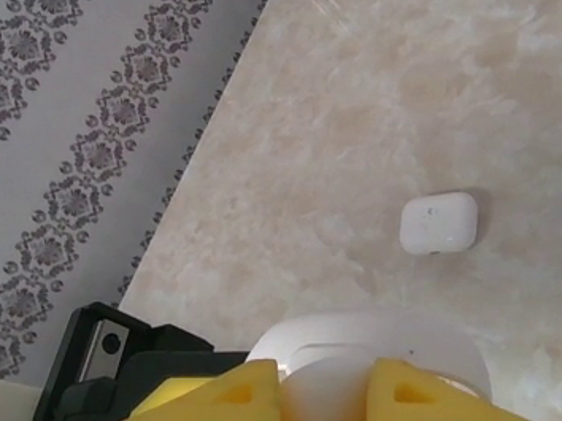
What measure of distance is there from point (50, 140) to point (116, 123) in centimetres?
8.1

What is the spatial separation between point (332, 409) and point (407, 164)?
436 mm

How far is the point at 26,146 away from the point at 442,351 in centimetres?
64.9

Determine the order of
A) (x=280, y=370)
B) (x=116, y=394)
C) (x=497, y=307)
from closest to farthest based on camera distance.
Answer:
(x=280, y=370)
(x=116, y=394)
(x=497, y=307)

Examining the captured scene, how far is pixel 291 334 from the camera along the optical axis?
4.45 inches

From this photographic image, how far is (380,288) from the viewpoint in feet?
1.575

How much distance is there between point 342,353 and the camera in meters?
0.096

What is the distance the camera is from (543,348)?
380 mm

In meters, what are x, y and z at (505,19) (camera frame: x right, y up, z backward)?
(0.191, 0.162, -0.509)

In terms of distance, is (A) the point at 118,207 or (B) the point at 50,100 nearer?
(B) the point at 50,100

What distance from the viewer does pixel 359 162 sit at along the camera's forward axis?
0.550m

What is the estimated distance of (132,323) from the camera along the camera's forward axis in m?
0.195

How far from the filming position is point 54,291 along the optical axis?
0.719 metres

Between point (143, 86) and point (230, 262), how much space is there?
276 mm

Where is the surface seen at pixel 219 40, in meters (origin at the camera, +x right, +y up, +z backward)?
(-0.080, 0.225, -0.818)

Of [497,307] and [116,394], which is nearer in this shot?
[116,394]

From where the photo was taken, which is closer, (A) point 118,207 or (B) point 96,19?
(B) point 96,19

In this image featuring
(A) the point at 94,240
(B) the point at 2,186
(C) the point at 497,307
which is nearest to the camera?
(C) the point at 497,307

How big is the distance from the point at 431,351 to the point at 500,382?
0.316 m

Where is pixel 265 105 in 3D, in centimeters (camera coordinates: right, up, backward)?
(-1.6, 11.5, -68.2)

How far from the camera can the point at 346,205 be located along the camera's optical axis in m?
0.539

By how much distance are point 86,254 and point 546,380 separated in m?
0.531

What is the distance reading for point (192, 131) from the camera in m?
0.810
